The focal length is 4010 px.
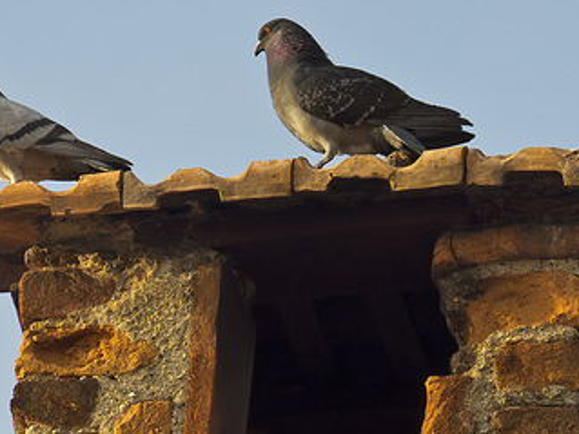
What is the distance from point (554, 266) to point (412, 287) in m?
1.65

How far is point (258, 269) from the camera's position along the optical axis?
12422 millimetres

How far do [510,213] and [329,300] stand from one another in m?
1.83

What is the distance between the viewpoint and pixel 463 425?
428 inches

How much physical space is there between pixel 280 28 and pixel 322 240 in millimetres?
3236

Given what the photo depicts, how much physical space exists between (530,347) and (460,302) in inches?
16.7

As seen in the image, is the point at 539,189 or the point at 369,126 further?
the point at 369,126

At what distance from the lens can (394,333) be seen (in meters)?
13.8

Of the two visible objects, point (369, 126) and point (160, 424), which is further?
point (369, 126)

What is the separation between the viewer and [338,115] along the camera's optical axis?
45.1 feet

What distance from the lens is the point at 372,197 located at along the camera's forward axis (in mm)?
11629

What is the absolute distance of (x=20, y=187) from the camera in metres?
12.0

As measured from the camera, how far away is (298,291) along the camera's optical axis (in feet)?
42.1

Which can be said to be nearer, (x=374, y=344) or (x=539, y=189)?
(x=539, y=189)

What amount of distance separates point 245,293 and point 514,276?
113 centimetres

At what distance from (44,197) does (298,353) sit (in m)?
2.26

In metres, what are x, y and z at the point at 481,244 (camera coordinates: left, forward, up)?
(-0.55, 11.52, -0.08)

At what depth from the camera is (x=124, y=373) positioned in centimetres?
1154

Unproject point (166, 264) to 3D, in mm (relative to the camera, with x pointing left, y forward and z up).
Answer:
(366, 11895, -140)

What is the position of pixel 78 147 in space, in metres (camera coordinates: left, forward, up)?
(0.75, 14.27, 0.25)

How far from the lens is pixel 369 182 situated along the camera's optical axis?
37.7 ft
